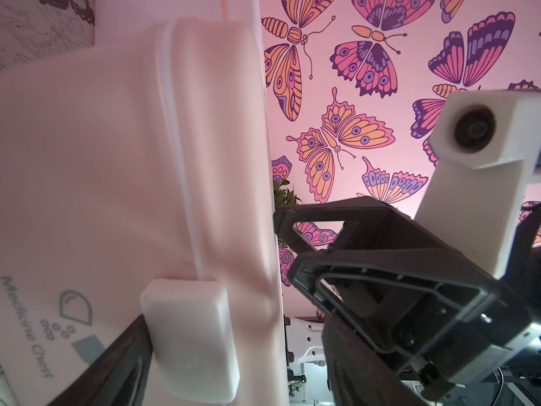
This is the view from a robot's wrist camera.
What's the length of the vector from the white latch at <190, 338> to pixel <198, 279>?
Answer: 0.8 inches
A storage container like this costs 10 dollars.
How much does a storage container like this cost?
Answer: 10 dollars
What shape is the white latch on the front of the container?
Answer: It is a rectangle with rounded corners.
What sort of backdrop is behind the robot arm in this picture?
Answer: A pink wall with butterfly patterns
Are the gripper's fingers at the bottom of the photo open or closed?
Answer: The gripper is open, with its fingers spread apart.
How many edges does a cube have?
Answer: A cube has twelve edges.
